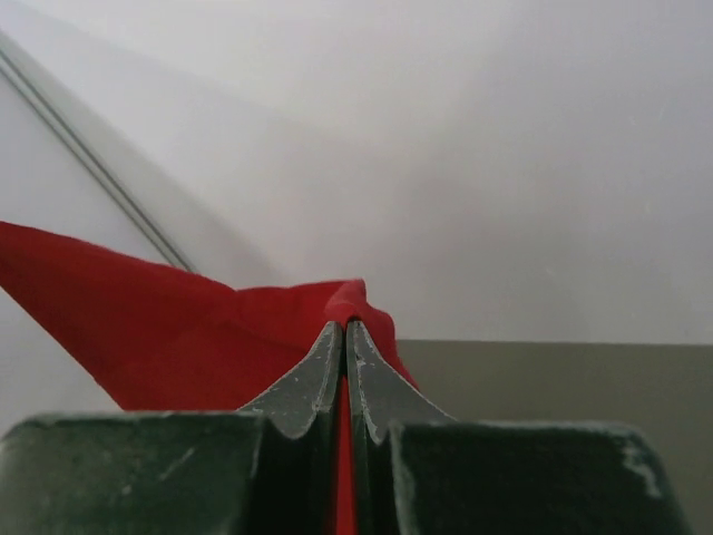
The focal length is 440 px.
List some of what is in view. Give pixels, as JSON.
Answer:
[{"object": "red t-shirt", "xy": [167, 323]}]

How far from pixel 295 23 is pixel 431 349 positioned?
608 millimetres

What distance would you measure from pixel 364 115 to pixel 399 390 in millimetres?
550

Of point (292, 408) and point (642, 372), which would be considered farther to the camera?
point (642, 372)

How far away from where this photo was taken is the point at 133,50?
0.646m

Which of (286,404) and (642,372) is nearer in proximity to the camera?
(286,404)

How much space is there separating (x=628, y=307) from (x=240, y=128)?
0.652 m

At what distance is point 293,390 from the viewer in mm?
88

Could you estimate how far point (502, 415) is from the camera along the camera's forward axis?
2.287 feet

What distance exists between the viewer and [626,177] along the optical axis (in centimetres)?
51.7

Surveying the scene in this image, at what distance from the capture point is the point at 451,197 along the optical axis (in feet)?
2.064

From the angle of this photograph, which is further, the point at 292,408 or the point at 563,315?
the point at 563,315

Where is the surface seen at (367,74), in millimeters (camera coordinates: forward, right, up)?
(545, 13, 247)

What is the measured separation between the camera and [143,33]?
2.029 feet

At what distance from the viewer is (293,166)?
0.697m

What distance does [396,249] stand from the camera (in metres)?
0.743

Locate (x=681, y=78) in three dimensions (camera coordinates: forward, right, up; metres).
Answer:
(0.430, 0.323, 0.192)

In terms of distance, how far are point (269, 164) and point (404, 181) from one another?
0.752 feet
